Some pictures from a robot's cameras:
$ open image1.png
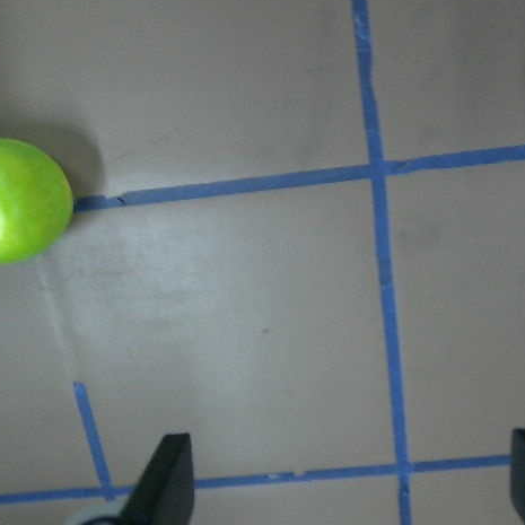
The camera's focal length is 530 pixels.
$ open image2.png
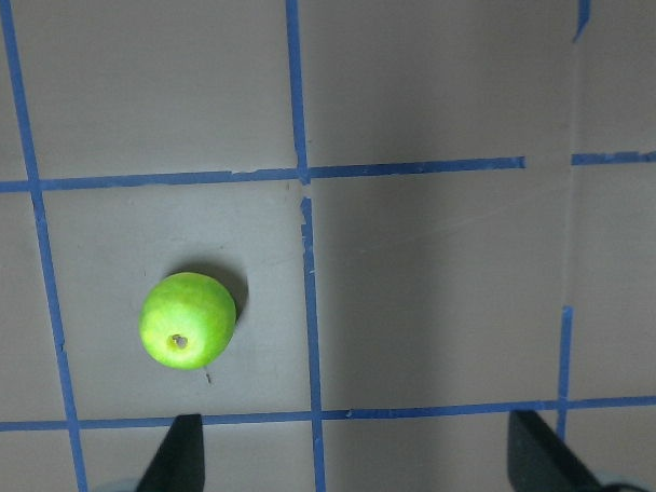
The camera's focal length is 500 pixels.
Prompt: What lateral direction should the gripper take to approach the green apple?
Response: left

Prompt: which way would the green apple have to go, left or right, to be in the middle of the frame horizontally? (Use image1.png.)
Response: right

